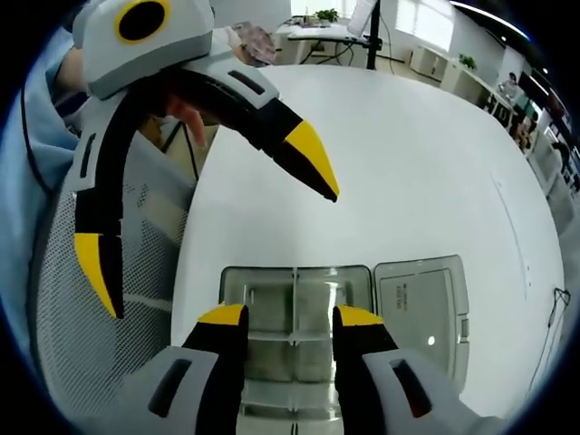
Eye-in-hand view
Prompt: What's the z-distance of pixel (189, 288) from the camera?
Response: 178 mm or so.

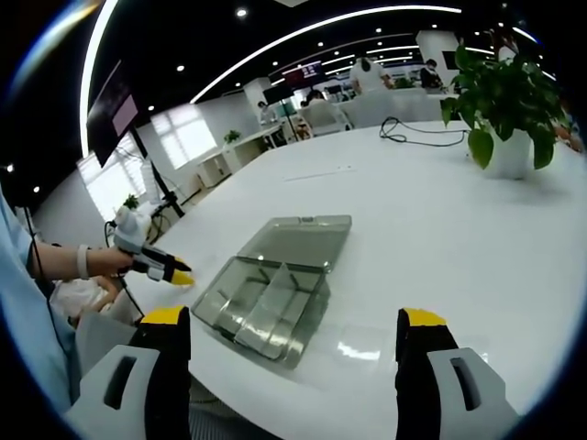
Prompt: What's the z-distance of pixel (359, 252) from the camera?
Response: 273 mm or so.

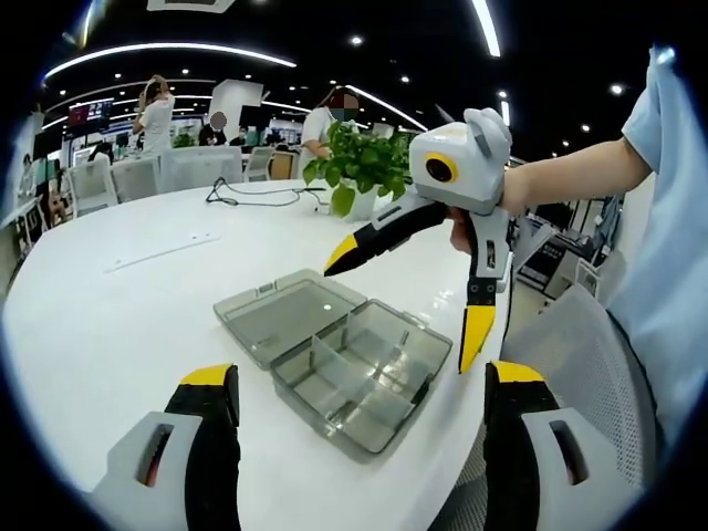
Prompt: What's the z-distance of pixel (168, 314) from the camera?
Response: 229 mm or so.

